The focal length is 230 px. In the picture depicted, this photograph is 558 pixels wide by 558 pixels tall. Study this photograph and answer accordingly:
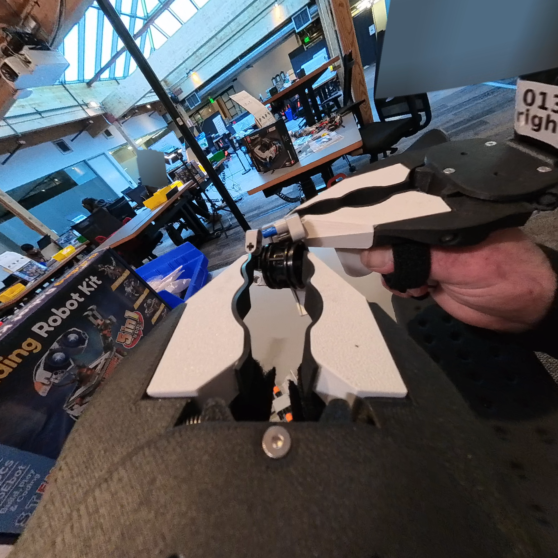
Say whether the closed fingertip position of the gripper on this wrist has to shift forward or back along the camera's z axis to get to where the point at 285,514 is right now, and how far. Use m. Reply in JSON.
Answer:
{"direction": "back", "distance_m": 0.112}

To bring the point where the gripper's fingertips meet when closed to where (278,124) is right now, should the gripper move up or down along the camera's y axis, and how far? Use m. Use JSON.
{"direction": "up", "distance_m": 0.892}

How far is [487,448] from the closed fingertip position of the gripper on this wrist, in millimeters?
212

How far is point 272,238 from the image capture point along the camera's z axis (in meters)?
0.144

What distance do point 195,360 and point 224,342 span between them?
1.0cm

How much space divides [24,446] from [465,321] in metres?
0.457

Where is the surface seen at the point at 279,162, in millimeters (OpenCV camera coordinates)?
(5, -785, 1584)

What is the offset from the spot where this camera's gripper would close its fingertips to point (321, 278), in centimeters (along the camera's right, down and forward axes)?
(2.0, 1.5, -4.4)

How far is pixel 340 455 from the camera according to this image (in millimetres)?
47

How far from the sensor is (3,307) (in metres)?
2.998

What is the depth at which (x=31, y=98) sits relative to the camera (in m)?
4.834

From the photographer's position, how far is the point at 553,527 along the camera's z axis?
0.140 m

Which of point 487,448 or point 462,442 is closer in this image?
point 462,442

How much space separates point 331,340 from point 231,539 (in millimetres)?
51

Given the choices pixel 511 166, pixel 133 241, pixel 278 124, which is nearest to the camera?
pixel 511 166

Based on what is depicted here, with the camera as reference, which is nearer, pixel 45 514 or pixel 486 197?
pixel 45 514

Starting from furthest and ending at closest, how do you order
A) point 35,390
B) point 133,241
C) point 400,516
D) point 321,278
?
1. point 133,241
2. point 35,390
3. point 321,278
4. point 400,516

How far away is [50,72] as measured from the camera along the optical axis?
3.184m

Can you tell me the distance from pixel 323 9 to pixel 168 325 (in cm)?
699.8

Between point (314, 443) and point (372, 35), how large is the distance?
7.346m

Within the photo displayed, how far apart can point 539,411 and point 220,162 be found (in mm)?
4061

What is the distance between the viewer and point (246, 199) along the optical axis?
4.011 metres

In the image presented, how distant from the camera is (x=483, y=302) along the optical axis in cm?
15.5

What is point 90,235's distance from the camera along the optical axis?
2602 millimetres

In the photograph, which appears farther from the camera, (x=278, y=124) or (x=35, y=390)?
(x=278, y=124)

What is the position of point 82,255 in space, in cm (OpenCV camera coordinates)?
(-345.1, -41.1, 411.5)

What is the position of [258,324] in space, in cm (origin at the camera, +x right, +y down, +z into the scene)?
(-3.7, 8.3, 42.2)
